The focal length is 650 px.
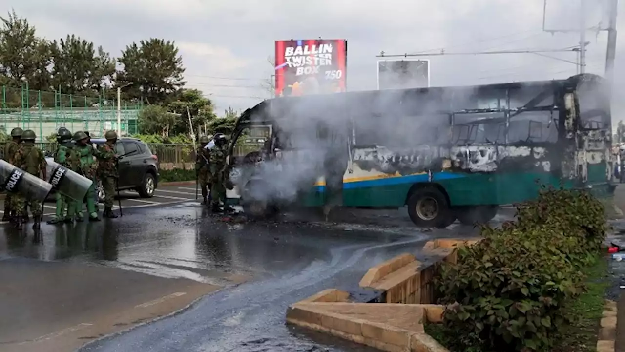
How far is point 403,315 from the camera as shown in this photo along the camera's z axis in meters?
5.56

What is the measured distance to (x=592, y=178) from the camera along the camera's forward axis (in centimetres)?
1160

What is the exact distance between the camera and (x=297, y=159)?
1301 centimetres

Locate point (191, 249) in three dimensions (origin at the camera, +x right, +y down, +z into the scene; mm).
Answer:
(-1840, 1115, 9891)

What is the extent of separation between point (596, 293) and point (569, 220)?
1637 millimetres

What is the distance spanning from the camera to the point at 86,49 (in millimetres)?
54156

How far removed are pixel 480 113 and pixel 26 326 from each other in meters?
8.75

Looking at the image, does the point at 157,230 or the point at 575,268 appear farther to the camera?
the point at 157,230

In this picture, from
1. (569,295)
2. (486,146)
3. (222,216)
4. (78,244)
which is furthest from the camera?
(222,216)

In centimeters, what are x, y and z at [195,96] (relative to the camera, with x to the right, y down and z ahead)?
(-792, -534, 4384)

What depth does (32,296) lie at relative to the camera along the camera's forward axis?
679 centimetres

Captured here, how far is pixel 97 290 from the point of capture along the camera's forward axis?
7.10m

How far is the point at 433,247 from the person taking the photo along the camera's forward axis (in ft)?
31.1

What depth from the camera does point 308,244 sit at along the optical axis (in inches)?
412

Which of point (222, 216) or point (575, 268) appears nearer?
point (575, 268)

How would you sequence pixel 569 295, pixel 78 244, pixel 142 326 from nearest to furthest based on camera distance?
pixel 569 295 → pixel 142 326 → pixel 78 244

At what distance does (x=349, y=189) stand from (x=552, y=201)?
5.18 m

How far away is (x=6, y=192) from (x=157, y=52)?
4660 cm

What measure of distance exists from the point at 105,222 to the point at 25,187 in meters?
1.85

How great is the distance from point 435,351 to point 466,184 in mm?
7830

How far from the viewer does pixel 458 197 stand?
12.2m

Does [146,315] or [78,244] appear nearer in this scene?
[146,315]

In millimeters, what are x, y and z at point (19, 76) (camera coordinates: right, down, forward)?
(-22569, -7642, 50094)
